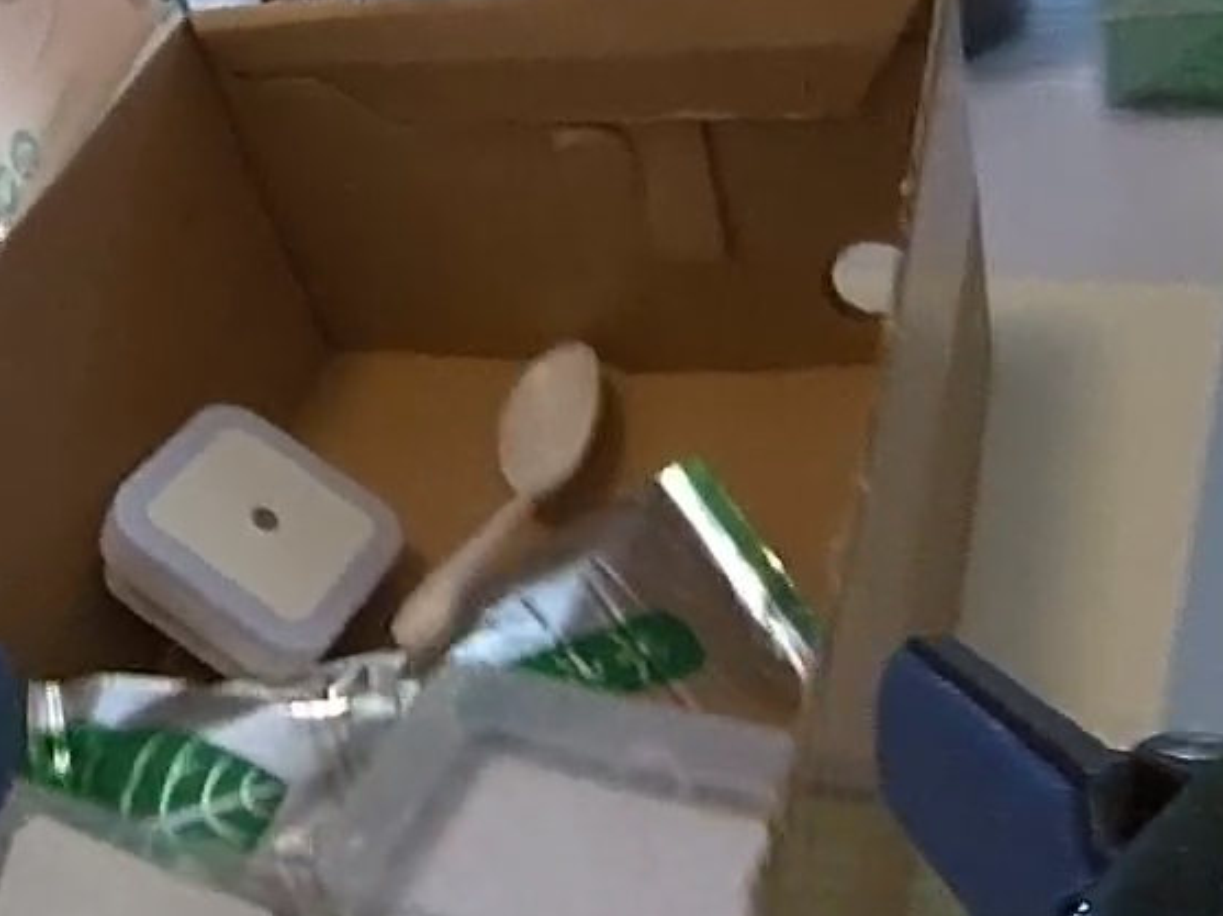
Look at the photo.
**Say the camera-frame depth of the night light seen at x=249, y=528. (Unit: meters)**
It's roughly 0.406 m from the lens.

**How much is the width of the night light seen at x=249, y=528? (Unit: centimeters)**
About 6.7 cm across.

